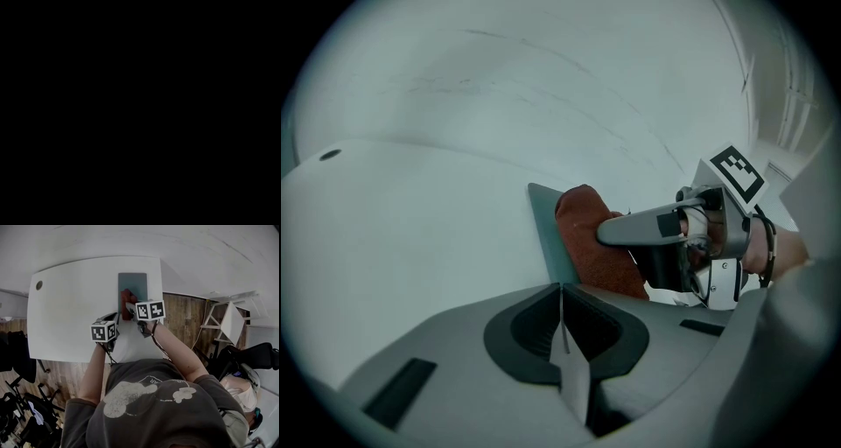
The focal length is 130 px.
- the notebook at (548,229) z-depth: 193 mm
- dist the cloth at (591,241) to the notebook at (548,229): 75 mm
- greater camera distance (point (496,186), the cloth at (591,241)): point (496,186)
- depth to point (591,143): 366 mm
